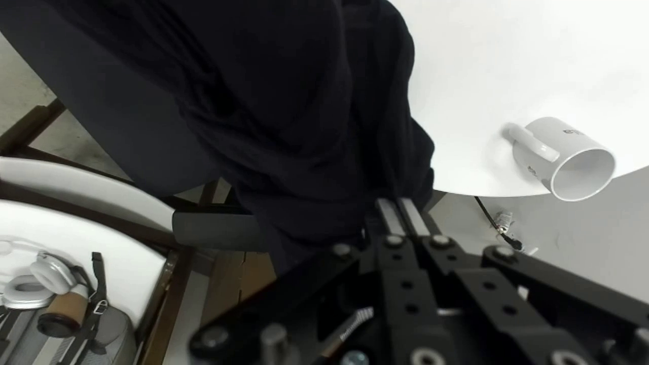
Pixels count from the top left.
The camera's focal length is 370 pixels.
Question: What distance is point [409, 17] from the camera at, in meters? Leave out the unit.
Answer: 0.436

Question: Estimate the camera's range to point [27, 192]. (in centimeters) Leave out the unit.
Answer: 85.1

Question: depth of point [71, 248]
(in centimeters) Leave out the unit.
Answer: 81.0

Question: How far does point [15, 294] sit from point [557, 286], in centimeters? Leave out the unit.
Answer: 107.1

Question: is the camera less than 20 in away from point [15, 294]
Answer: No.

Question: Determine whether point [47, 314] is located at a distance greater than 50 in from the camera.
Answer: No.

